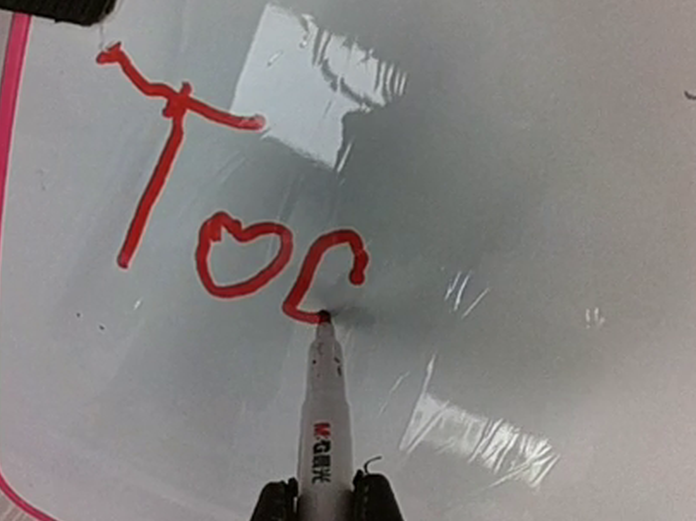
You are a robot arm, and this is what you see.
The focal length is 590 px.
Prompt: Depth reading at point (x=635, y=283)? (in cm) A rough figure will do.
Response: 15 centimetres

Prompt: Give the pixel coordinates of the white marker.
Response: (x=323, y=436)

Prompt: How far does the camera sit from point (x=206, y=108)? (in cm) A rough figure will do.
Response: 14 centimetres

